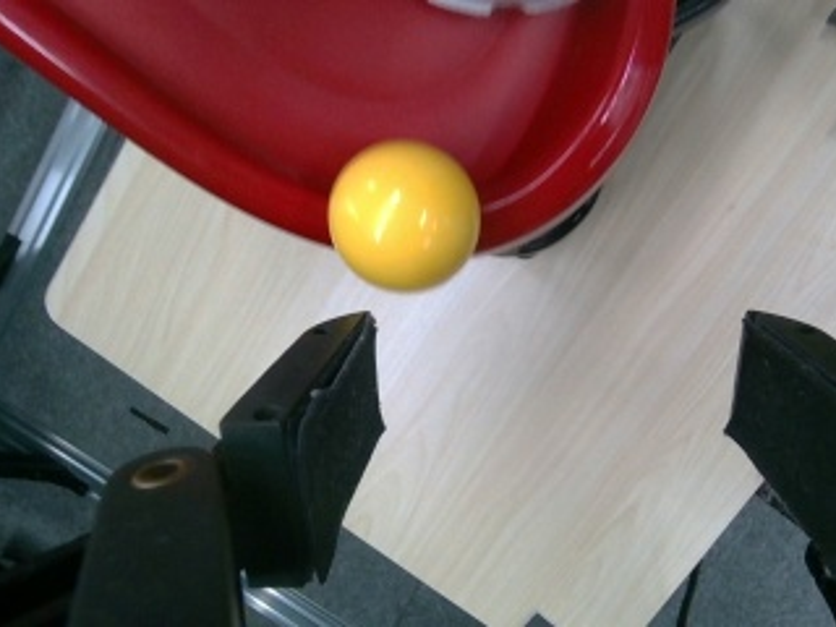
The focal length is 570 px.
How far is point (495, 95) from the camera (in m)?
0.144
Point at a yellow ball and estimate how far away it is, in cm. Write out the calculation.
Pixel: (403, 212)
Edges: (327, 216), (479, 216)
Apparent size = 479 - 327 = 152 px
True size ≈ 3.0 cm
Distance = focal length * true size / apparent size = 570 * 3.0 / 152 = 11.2 cm
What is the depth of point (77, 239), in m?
0.491
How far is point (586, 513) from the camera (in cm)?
47.6
